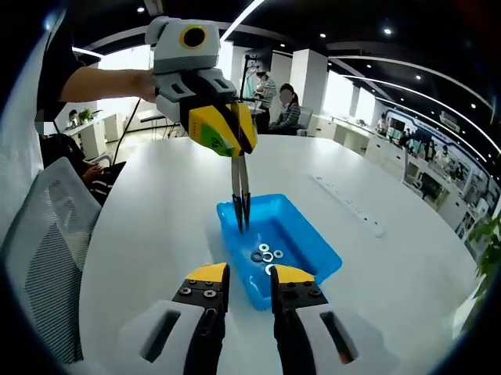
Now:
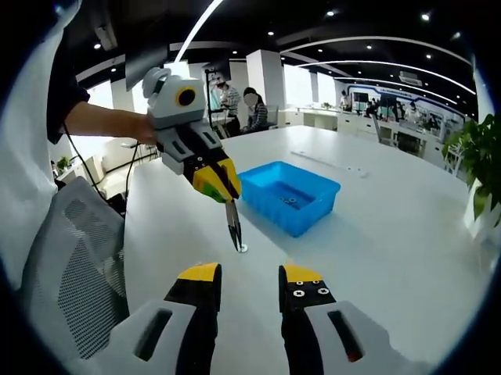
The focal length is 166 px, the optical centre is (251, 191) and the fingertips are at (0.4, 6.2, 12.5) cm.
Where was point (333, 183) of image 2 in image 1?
[336, 258]
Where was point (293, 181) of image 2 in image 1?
[291, 227]
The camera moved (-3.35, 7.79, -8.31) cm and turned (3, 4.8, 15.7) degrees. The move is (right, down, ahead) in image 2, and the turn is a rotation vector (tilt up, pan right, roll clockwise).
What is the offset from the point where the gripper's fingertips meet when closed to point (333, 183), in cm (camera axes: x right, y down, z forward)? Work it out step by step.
Same point in image 1: (336, 258)
Lens distortion: too large to triangulate
Depth ≈ 26.7 cm
Right of the camera ≈ 14.6 cm
Down from the camera ≈ -1.5 cm
Offset = (right, down, depth) − fingertips = (14.6, -1.5, 26.7) − (0.4, 6.2, 12.5) = (14.2, -7.7, 14.2) cm
Would the fingertips close on that exact spot? no
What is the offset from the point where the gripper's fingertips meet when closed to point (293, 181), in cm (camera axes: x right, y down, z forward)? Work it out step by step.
Same point in image 1: (291, 227)
Lens distortion: small
With the camera's turn undone = (291, 227) rotated by (-3, -4.8, -15.7) degrees = (286, 225)
Shift in y = 225 − 181 = 44 px
Pixels from centre = 225 − 191 = 34 px
Depth = (focal length × move down − pixels from centre × move ahead) / shift = (166 × 7.79 − 34 × (-8.31)) / 44 = (1293.14 − (-282.54)) / 44 = 1575.68 / 44 = 35.8 cm
Right of the camera ≈ 9.4 cm
Down from the camera ≈ -2.2 cm
Offset = (right, down, depth) − fingertips = (9.4, -2.2, 35.8) − (0.4, 6.2, 12.5) = (9.0, -8.4, 23.3) cm
Would the fingertips close on that exact spot? no
